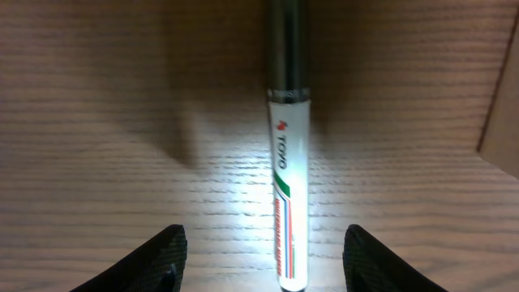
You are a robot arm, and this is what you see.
Q1. Does the marker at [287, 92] sit on the left-hand side of the gripper in this picture?
A1. Nope

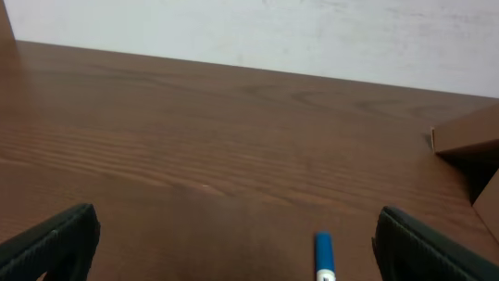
Q2. Does the box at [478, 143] sit on the left-hand side of the gripper in this picture?
A2. Nope

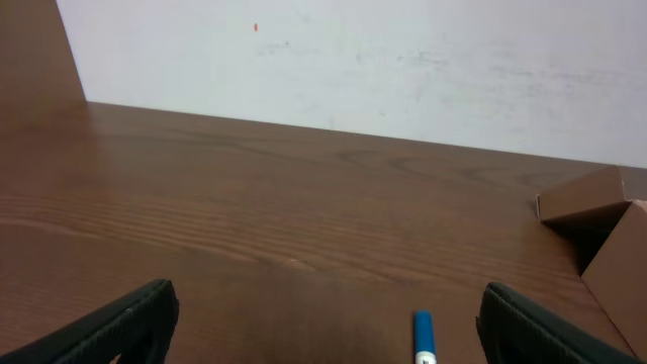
Q3. Does the box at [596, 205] sit on the left-hand side of the gripper in this picture?
A3. Nope

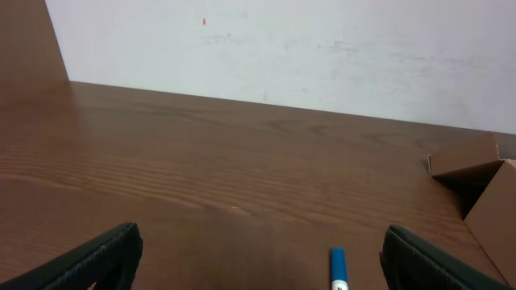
Q4. Does the blue marker sit on the left-hand side of the gripper in this picture?
A4. Nope

